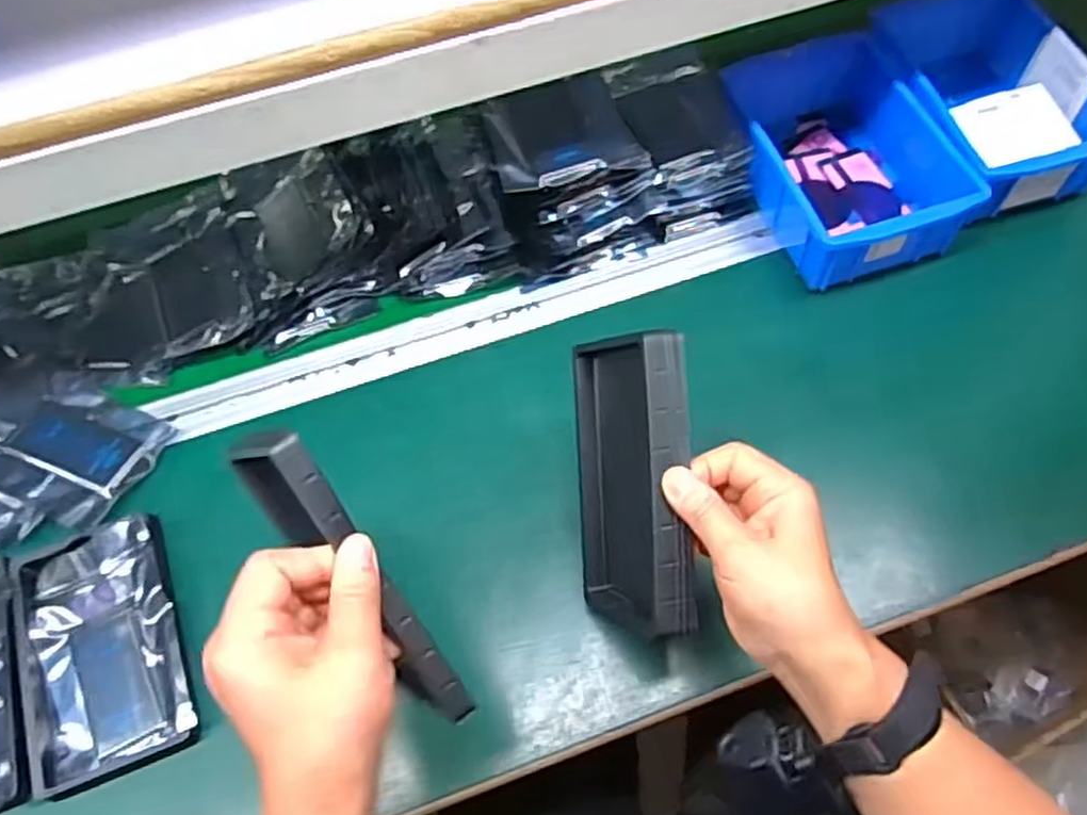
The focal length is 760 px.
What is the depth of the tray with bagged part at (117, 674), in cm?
47.9
